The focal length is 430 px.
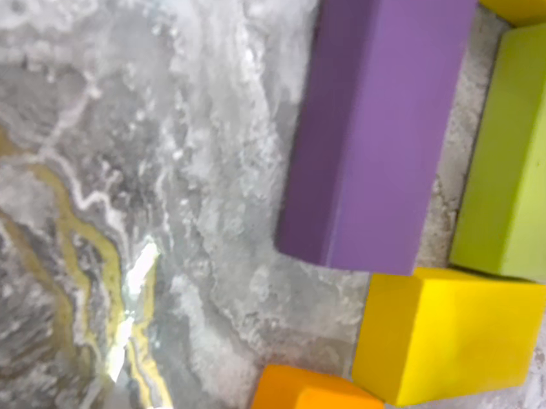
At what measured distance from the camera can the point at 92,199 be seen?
71 mm

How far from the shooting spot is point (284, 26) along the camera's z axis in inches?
3.61

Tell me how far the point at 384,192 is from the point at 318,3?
0.126ft

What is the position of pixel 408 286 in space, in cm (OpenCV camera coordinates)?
(3.1, 1.9, 11.0)

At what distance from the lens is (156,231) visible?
0.08m

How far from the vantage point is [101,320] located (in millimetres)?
74

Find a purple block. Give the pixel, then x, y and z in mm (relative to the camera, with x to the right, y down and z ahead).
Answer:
[377,94], at (18, -18, 88)

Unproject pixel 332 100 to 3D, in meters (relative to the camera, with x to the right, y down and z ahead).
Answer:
(0.010, -0.018, 0.089)

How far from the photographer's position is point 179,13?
3.04 inches

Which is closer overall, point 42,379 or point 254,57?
point 42,379

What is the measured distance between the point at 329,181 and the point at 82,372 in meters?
0.06

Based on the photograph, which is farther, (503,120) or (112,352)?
(503,120)

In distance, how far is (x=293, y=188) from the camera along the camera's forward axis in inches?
3.70

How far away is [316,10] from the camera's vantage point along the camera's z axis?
9.6 cm

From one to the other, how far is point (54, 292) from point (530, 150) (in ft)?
0.39

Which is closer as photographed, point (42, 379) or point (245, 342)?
point (42, 379)

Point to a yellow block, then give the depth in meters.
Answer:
(443, 335), 0.114 meters

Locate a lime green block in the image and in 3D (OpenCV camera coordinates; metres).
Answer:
[532,155], at (0.063, -0.011, 0.126)

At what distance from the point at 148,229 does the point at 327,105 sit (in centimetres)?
4.1

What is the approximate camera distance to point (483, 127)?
134 mm
